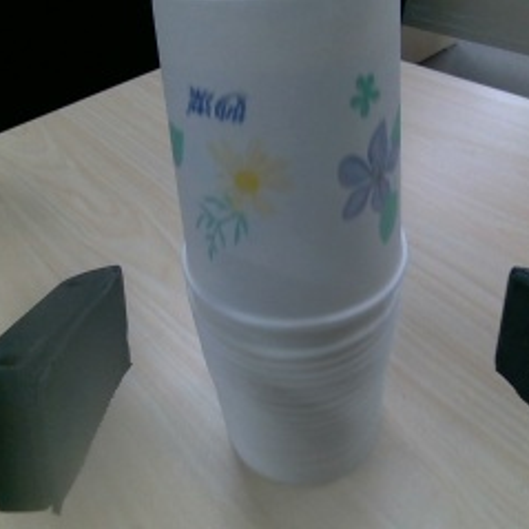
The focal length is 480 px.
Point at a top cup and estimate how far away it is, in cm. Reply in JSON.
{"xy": [284, 142], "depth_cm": 10.6}
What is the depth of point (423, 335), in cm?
25.8
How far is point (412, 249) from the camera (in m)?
0.307
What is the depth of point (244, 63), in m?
0.097
